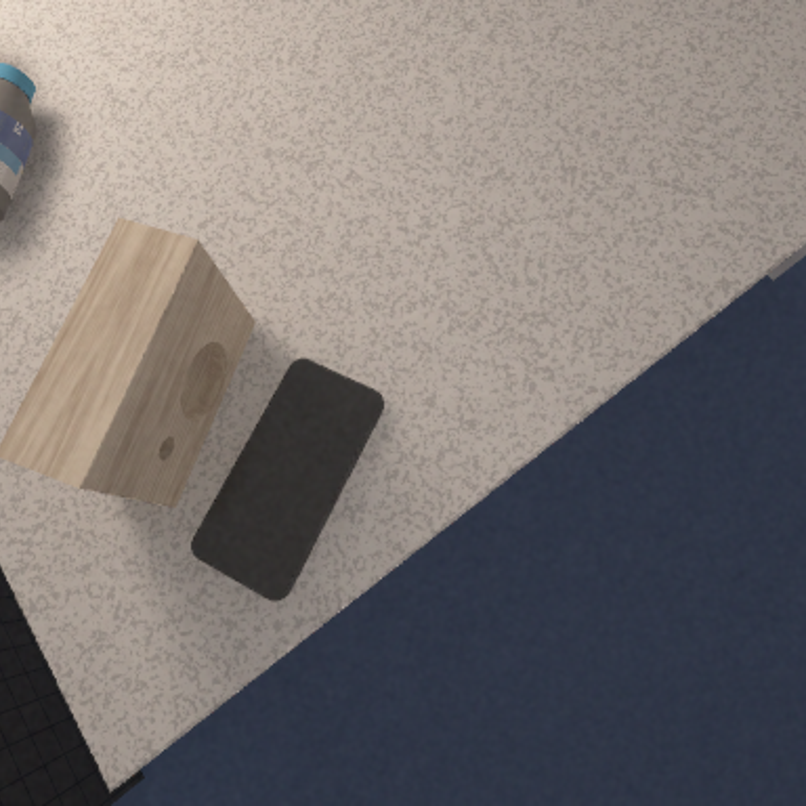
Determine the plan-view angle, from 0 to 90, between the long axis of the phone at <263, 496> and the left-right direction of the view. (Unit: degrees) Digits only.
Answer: 64
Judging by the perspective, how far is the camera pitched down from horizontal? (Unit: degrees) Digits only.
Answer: 74
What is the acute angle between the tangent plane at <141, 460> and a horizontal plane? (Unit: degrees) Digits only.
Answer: 90
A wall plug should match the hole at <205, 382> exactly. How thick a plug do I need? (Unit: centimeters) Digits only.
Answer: 5.1
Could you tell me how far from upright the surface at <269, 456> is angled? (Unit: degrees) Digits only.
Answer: 90
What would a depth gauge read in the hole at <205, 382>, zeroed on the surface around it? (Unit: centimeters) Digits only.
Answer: 1.5
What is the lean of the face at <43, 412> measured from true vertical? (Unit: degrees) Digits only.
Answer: 90
